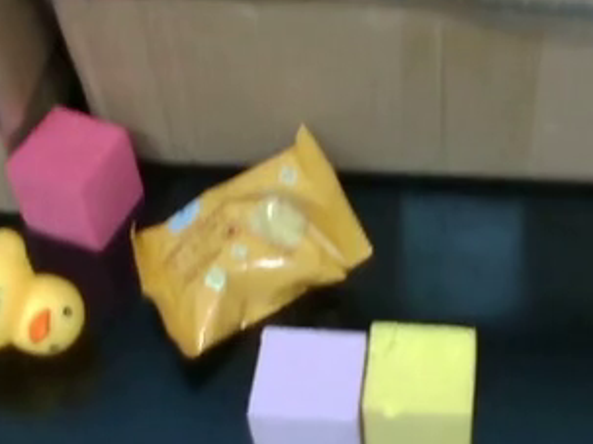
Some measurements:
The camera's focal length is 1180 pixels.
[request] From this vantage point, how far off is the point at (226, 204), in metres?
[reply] 0.449 m
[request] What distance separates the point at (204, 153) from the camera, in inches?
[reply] 19.8 in
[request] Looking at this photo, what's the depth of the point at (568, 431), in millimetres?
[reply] 408 mm
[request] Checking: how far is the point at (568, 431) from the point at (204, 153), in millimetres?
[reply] 193 mm
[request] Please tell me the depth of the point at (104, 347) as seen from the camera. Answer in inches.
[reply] 17.5 in
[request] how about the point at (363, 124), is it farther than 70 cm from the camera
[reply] no
